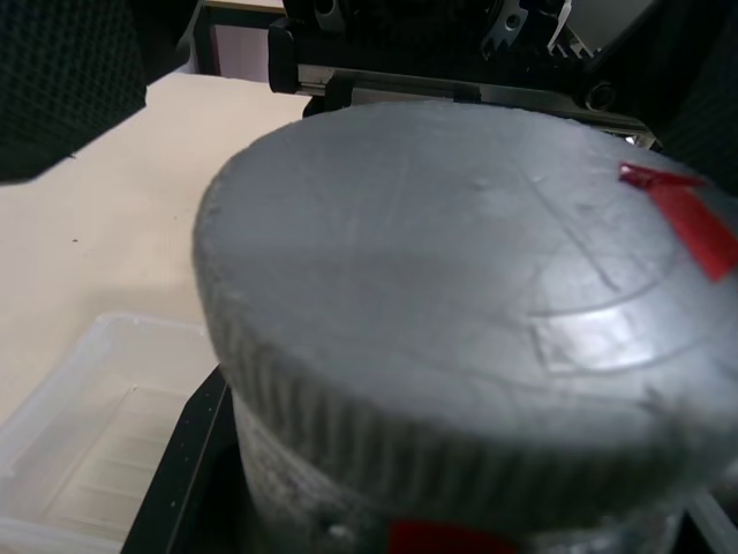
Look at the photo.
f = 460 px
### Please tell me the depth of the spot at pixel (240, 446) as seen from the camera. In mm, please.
60 millimetres.

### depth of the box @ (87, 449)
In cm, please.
21.2 centimetres.

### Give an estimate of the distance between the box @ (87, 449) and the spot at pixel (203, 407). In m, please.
0.190 metres.

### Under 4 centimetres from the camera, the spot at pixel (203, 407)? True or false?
False.

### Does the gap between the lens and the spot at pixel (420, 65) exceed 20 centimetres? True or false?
False.

